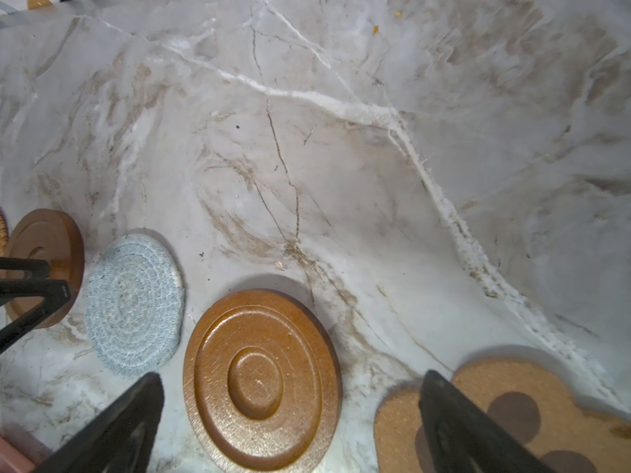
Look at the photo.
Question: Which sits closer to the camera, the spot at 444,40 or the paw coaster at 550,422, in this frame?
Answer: the paw coaster at 550,422

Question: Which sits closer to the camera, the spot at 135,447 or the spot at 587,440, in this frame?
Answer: the spot at 135,447

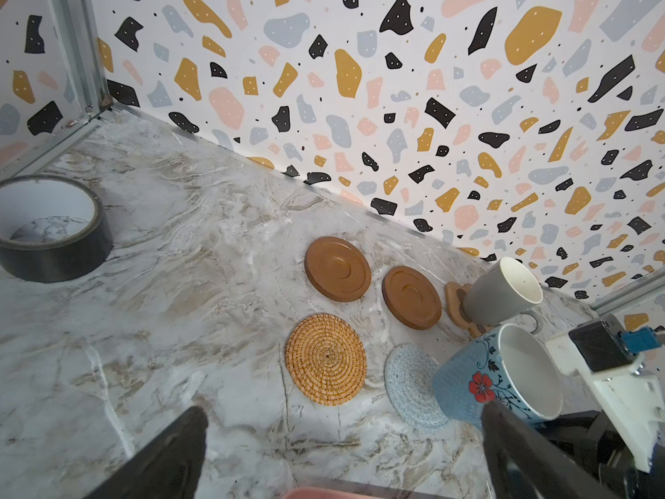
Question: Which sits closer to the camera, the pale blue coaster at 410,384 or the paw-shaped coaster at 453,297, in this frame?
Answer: the pale blue coaster

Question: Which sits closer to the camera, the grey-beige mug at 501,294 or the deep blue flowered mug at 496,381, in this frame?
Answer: the deep blue flowered mug

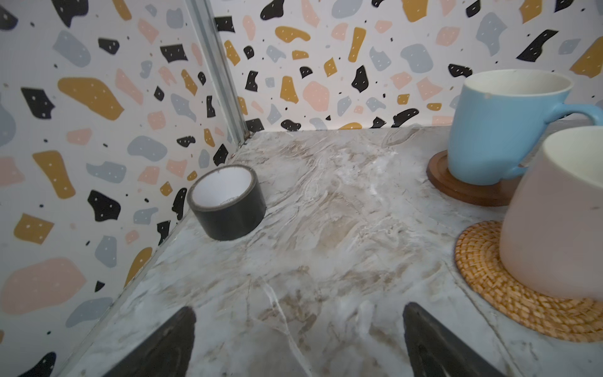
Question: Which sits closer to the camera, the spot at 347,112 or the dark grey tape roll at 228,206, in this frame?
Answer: the dark grey tape roll at 228,206

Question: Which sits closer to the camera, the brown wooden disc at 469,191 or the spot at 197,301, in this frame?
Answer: the spot at 197,301

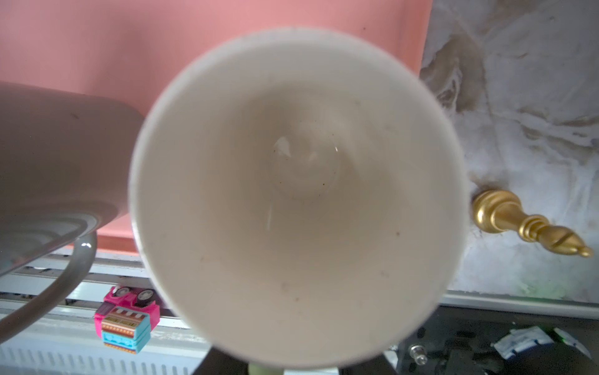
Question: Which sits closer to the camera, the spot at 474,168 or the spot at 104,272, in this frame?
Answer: the spot at 474,168

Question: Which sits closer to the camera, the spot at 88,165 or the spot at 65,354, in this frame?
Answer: the spot at 88,165

